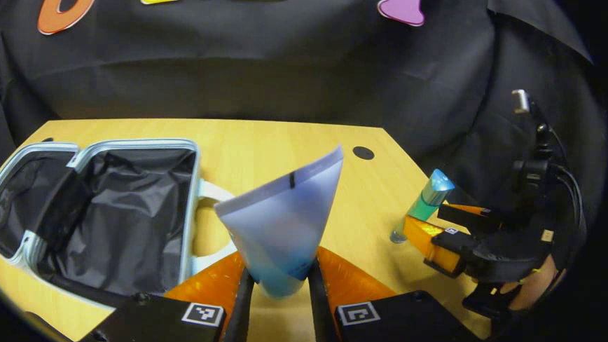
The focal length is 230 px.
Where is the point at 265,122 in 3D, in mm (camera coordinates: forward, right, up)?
(542, -96, 139)

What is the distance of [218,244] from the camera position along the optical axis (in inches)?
10.83

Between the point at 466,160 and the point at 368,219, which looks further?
the point at 466,160

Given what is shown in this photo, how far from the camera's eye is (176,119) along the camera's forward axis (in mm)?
485

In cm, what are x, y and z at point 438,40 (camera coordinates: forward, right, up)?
(43.8, 39.2, 39.8)

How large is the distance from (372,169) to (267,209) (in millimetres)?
421

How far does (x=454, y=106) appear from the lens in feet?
1.860

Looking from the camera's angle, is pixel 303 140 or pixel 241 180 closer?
pixel 241 180

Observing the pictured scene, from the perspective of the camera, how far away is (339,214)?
0.351 m

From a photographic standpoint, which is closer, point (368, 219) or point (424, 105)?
point (368, 219)

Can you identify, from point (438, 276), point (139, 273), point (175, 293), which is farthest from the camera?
point (438, 276)

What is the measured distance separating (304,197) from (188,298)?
0.074 metres

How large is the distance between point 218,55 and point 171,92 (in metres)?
0.154

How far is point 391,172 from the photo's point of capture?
18.35 inches

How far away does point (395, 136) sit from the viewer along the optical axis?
629mm

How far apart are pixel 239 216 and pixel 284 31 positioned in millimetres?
478

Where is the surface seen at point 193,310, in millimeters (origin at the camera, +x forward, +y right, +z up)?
(61, -39, -61)

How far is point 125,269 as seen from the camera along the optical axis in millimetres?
185

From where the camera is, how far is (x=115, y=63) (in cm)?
32.7

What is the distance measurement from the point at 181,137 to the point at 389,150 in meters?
0.504

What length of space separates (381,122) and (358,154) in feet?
0.600

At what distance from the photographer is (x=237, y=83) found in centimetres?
45.6

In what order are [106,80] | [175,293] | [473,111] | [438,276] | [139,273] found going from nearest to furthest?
1. [175,293]
2. [139,273]
3. [438,276]
4. [106,80]
5. [473,111]
